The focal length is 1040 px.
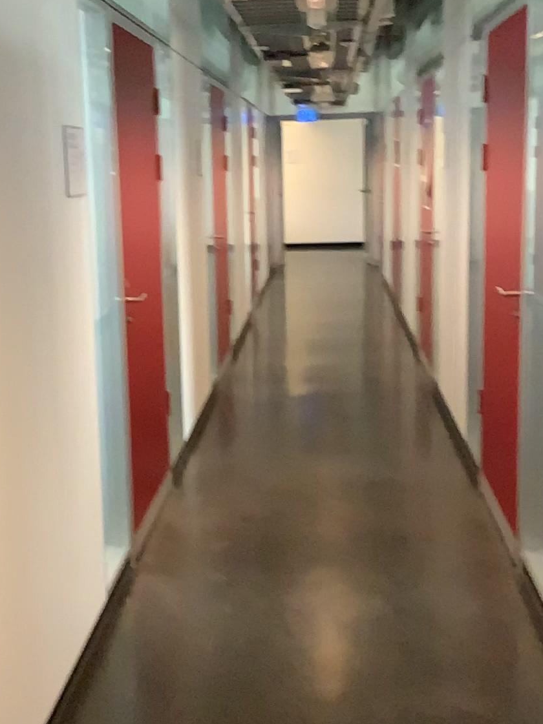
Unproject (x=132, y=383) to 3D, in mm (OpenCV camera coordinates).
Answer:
(-561, 86, 4154)

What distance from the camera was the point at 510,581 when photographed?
3885mm

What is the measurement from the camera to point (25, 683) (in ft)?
9.00

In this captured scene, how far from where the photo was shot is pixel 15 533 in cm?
265

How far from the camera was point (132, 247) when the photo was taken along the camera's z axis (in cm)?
411

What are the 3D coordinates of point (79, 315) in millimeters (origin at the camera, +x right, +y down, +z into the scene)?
(-596, -144, 3177)

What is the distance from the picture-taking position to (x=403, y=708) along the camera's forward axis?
3063mm

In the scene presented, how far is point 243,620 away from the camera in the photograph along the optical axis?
143 inches

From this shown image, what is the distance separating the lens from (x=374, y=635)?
11.5 ft

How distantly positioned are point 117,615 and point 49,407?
3.66 feet

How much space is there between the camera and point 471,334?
15.7 ft

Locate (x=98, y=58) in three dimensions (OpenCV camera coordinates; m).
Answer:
(-0.61, -1.06, 3.56)

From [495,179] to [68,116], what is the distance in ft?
5.86

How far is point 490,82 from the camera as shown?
4130 millimetres
